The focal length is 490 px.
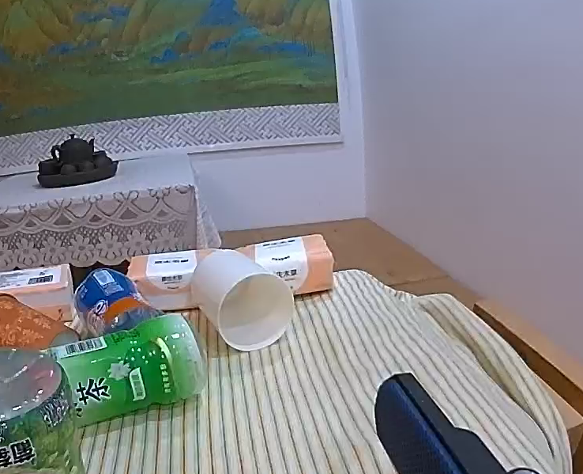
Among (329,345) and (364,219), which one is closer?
(329,345)

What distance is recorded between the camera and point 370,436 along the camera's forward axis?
31.5cm

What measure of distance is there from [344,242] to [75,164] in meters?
0.964

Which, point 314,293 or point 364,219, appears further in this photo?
point 364,219

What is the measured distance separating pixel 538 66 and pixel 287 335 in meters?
0.838

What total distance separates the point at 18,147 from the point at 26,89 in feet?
0.774

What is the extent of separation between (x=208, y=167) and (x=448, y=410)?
164.1 centimetres

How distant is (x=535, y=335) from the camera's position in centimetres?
48.3

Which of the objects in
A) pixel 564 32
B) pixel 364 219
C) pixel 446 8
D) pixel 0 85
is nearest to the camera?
pixel 564 32

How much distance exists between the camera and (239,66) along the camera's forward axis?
1.790m

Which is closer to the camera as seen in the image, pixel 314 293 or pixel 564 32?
pixel 314 293

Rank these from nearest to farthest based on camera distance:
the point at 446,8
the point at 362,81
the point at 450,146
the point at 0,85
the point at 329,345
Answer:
the point at 329,345, the point at 446,8, the point at 450,146, the point at 0,85, the point at 362,81

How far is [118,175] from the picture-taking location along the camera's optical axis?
4.567 feet

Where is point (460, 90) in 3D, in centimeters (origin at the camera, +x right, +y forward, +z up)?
(47.7, 124.3, 38.8)

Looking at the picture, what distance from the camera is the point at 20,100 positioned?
161.1 cm

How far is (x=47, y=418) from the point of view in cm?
20.0

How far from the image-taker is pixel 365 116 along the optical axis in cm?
192.5

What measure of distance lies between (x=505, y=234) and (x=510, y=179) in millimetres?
138

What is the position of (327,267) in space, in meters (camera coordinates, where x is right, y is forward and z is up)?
(0.040, 0.534, -0.033)

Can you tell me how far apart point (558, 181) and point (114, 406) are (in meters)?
0.951

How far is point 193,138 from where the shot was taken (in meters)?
1.823

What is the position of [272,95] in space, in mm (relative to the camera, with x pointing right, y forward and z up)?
(-62, 1850, 548)

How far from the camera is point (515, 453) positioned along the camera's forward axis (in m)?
0.280
